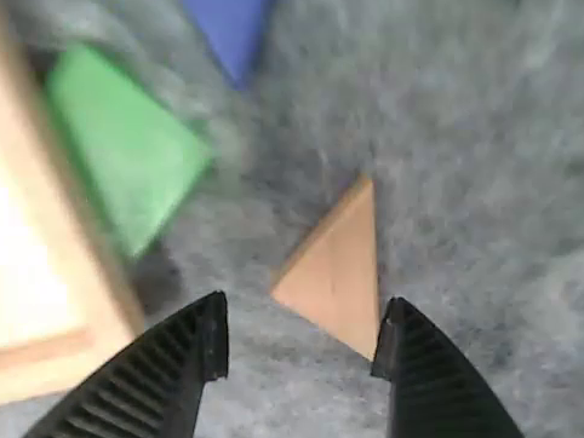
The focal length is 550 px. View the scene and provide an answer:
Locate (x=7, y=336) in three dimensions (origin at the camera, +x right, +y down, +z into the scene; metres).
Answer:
(-0.074, 0.031, 0.139)

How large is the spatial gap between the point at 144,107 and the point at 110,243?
0.033 metres

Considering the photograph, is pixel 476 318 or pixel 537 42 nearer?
pixel 537 42

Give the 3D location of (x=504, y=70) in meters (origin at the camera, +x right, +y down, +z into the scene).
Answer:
(0.043, -0.030, 0.116)

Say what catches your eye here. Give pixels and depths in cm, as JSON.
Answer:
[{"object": "tray", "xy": [19, 378], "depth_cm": 13.2}, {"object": "tan triangle", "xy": [339, 269], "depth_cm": 12.7}]

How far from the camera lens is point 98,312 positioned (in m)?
0.122

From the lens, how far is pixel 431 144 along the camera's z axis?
0.401 ft

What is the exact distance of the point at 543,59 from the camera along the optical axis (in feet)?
0.379

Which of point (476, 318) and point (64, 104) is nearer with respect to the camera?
point (64, 104)

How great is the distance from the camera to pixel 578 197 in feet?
0.419

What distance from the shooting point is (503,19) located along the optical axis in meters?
0.112

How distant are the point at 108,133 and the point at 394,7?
6.3cm

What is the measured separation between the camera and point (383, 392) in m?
0.150

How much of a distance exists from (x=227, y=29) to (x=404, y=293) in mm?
75

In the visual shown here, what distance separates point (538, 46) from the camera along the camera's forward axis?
0.114 meters

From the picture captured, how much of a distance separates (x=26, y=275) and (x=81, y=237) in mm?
27

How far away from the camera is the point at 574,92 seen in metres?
0.118

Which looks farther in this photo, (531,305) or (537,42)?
(531,305)
